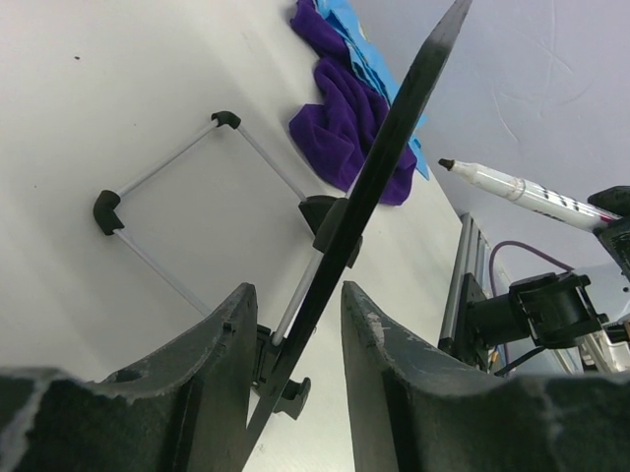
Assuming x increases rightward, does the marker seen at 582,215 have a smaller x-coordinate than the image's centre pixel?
no

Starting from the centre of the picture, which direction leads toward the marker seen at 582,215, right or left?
right

